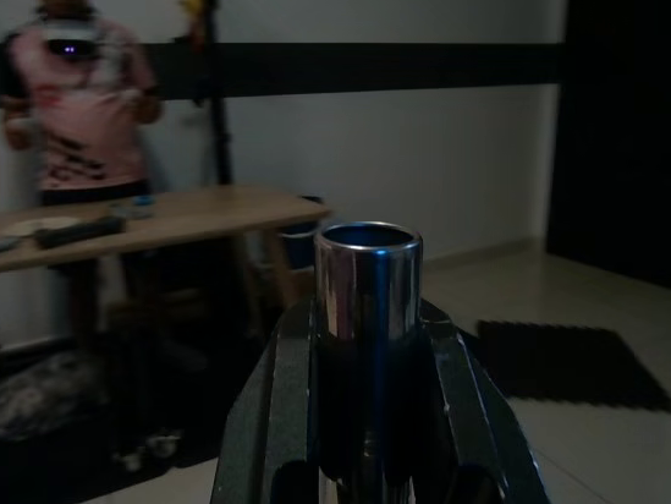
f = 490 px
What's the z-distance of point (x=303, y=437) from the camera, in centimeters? 6.3 centimeters, roughly.
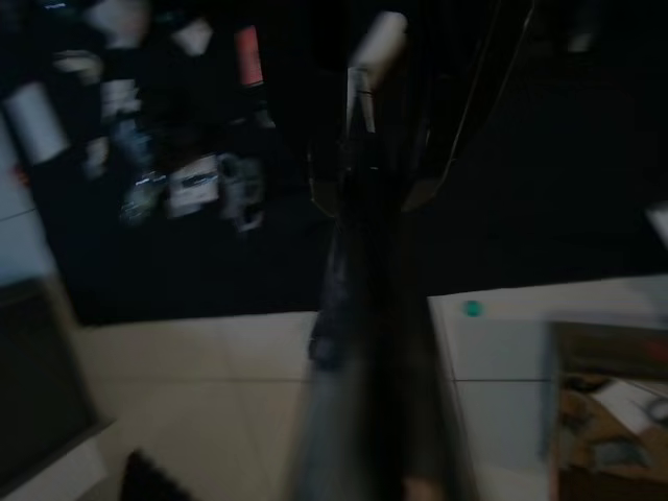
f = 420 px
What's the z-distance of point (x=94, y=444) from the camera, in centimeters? 103.1 centimeters, roughly.
